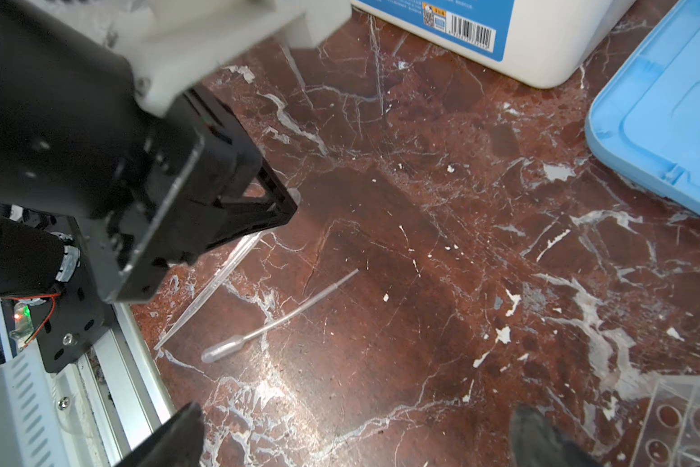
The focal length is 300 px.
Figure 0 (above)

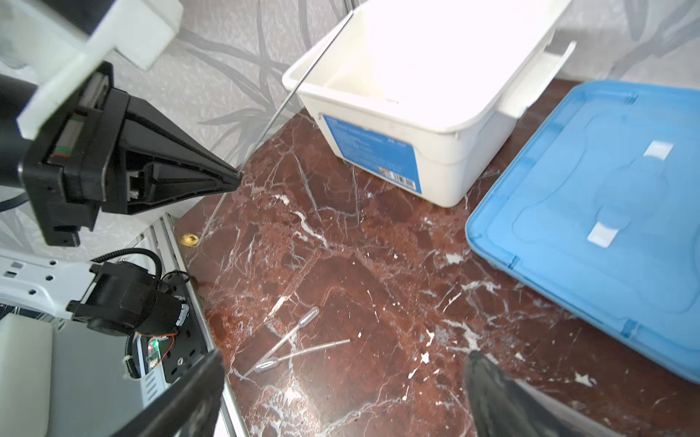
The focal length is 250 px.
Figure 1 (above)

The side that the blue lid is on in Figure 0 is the right.
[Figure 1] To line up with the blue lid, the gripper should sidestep right.
